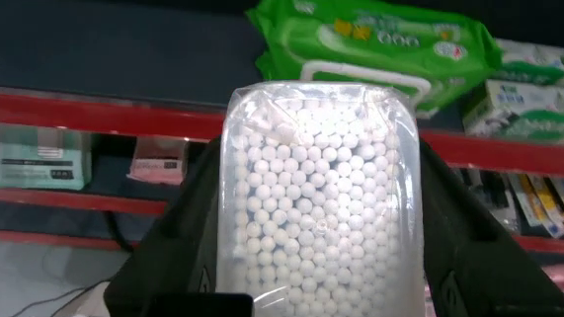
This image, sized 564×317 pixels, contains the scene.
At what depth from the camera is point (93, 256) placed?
1.186 m

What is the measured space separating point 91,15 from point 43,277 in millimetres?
1161

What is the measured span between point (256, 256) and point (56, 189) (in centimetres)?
79.8

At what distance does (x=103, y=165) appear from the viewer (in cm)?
75.0

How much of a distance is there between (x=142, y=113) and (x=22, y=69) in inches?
5.87

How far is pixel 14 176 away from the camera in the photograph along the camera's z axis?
697mm

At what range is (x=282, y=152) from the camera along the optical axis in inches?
3.80

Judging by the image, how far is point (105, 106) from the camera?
35.5 cm

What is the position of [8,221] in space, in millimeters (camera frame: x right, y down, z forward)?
(-949, 219, 1137)

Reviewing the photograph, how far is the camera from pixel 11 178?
0.698 metres

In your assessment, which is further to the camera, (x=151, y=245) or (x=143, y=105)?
(x=143, y=105)

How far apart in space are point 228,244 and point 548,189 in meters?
0.913

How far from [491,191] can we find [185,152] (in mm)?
689

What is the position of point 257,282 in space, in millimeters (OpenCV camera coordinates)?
(-7, 36, 94)

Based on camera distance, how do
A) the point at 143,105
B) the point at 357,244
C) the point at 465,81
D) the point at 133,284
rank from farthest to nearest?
the point at 143,105
the point at 465,81
the point at 357,244
the point at 133,284

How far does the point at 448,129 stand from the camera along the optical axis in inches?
13.79

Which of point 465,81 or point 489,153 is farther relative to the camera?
point 489,153

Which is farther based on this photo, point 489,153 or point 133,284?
point 489,153

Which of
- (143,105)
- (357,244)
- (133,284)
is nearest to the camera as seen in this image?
(133,284)

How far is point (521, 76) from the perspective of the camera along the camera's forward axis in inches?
13.43

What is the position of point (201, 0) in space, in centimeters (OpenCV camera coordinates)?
(-10.5, -20.5, 42.0)

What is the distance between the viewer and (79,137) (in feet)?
2.287
